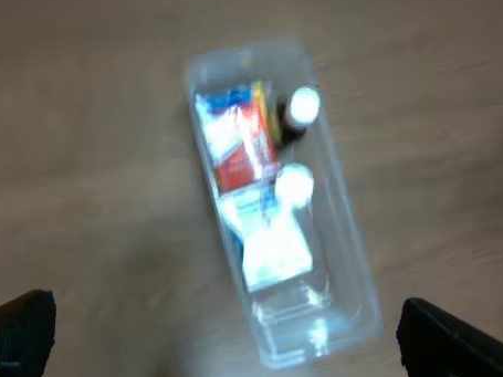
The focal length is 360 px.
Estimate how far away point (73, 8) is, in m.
0.468
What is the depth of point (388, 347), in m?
0.458
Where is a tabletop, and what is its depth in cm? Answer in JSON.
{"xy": [38, 128], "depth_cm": 45.2}
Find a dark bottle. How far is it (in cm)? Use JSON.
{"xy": [301, 107], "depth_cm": 35.3}
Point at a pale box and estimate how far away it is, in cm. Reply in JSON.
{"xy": [274, 252], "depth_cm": 44.0}
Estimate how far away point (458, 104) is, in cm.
49.1
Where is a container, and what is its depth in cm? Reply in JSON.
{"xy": [341, 238], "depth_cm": 46.6}
